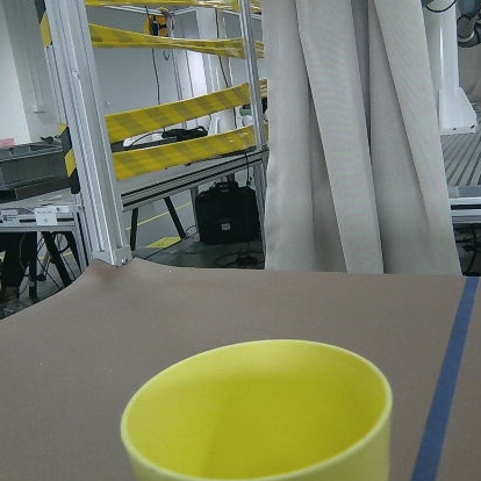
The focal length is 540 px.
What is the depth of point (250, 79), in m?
2.400
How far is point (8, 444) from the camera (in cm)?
30.7
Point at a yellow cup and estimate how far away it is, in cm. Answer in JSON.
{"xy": [265, 416], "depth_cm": 19.3}
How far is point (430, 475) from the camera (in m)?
0.241
